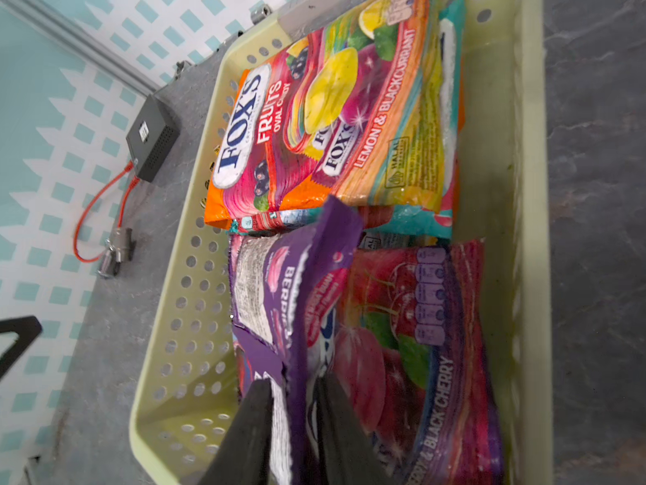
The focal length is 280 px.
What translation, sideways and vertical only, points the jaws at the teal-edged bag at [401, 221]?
Right 49 mm, up 38 mm.
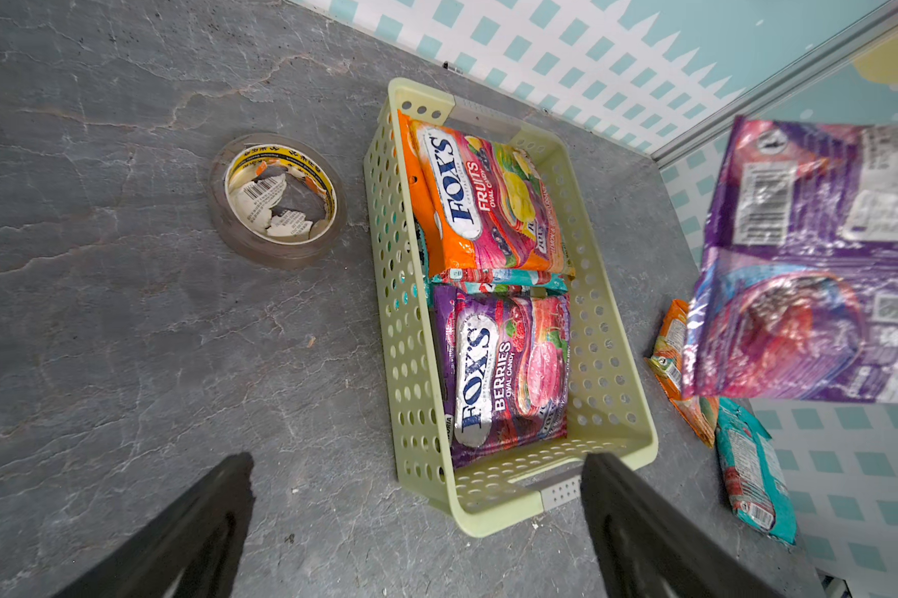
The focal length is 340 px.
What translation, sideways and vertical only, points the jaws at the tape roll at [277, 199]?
Left 101 mm, up 25 mm.
